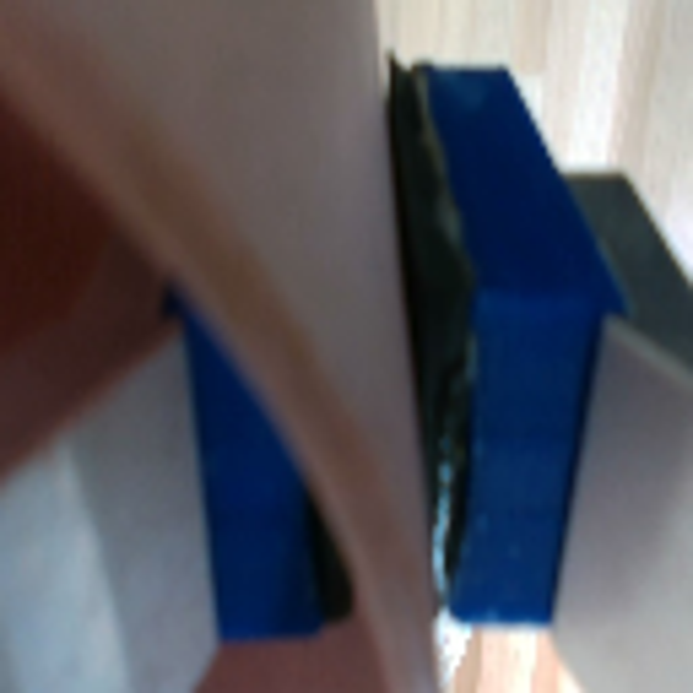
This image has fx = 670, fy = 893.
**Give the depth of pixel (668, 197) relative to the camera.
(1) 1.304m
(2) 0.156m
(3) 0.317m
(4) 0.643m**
(4) 0.643m

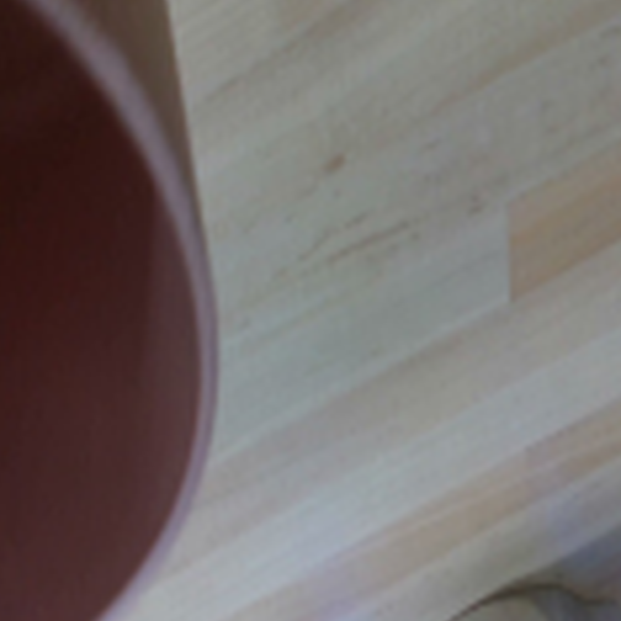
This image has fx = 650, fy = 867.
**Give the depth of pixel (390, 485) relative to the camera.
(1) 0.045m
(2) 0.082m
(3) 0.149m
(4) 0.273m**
(4) 0.273m

